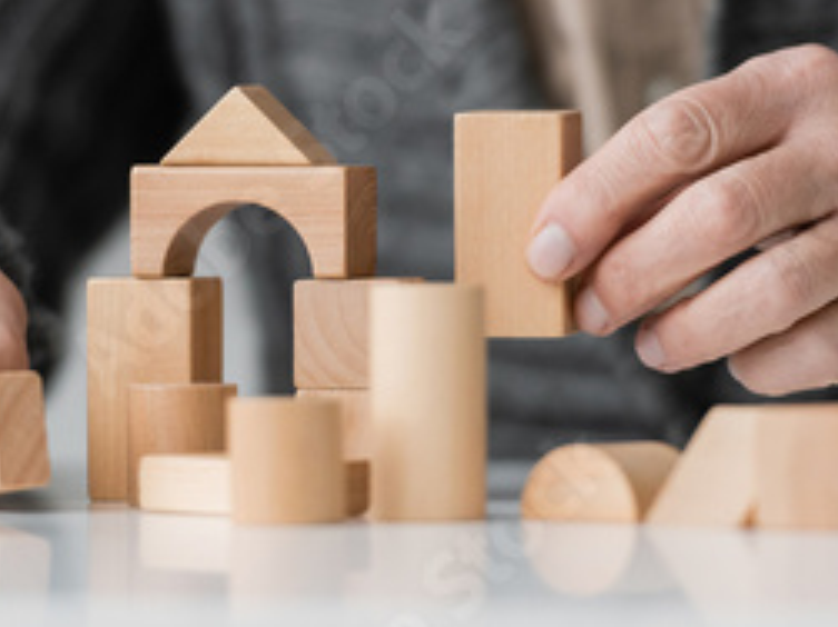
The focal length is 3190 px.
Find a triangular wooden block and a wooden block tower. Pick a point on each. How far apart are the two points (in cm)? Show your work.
Triangular wooden block: pixel (248, 135), depth ≈ 84.3 cm
Wooden block tower: pixel (191, 308), depth ≈ 85.4 cm
Difference across the image ≈ 4.9 cm
Depth difference = 85.4 − 84.3 = 1.1 cm
Straight-line distance = √(difference across the image² + depth difference²) = √(4.9² + 1.1²) = 5.0 cm
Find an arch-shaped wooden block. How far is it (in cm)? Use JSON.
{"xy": [268, 188], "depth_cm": 83.9}
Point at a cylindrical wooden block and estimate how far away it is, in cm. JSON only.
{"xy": [429, 401], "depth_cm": 80.4}
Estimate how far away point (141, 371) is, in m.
0.857
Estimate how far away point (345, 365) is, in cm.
83.8
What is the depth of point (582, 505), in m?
0.810
